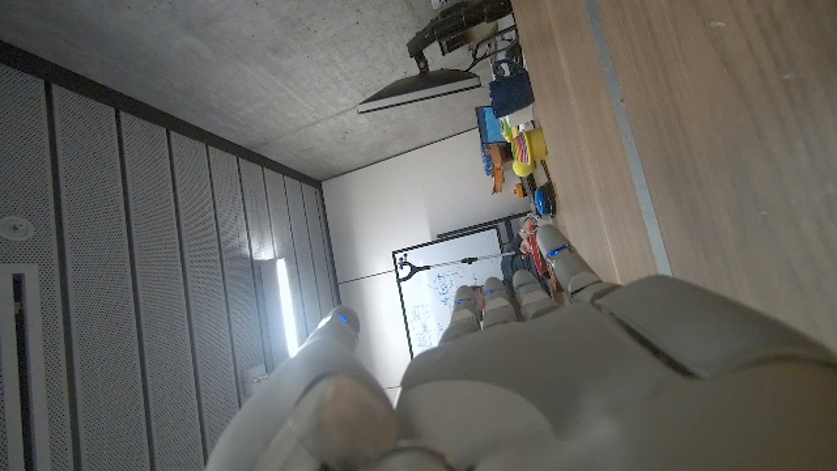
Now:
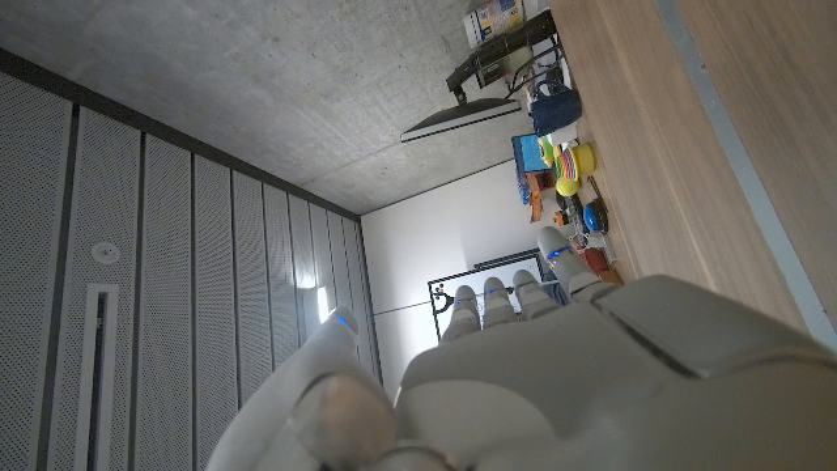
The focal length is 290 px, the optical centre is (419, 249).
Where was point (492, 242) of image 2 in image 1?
[455, 212]
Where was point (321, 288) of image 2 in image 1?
[280, 259]
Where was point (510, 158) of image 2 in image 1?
[475, 127]
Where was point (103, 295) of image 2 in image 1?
[19, 276]
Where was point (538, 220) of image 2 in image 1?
[499, 191]
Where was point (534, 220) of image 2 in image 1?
[496, 191]
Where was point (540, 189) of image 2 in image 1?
[503, 160]
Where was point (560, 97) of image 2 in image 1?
[517, 80]
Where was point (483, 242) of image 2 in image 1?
[447, 212]
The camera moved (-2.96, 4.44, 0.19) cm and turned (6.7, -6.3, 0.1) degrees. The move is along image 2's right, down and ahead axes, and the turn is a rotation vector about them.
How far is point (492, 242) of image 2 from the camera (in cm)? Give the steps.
Match in image 1: (455, 212)
Lens distortion: small
Corrected for the turn = (455, 212) rotated by (-6.7, 6.3, -0.1) degrees = (488, 246)
Disparity in x = 488 − 492 = -4 px, too small to triangulate
Depth ≈ 232.9 cm
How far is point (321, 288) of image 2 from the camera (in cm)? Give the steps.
Match in image 1: (280, 259)
Lens distortion: small
Corrected for the turn = (280, 259) rotated by (-6.7, 6.3, -0.1) degrees = (316, 292)
Disparity in x = 316 − 321 = -5 px, too small to triangulate
Depth ≈ 200.0 cm
